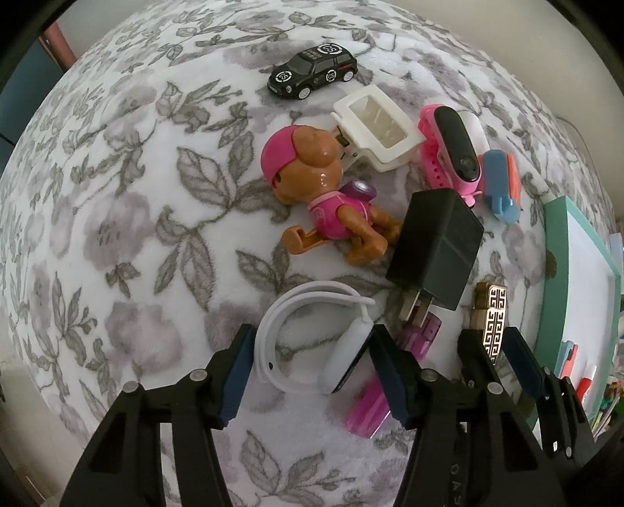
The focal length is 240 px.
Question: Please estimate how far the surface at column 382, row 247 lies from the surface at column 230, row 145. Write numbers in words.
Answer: Eleven centimetres

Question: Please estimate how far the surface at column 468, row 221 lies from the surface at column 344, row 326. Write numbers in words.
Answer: Nine centimetres

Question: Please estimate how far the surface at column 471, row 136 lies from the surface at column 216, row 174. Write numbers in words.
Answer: Sixteen centimetres

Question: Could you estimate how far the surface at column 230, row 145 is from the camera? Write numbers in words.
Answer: Thirteen centimetres

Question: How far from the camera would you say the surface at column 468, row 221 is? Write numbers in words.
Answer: Ten centimetres

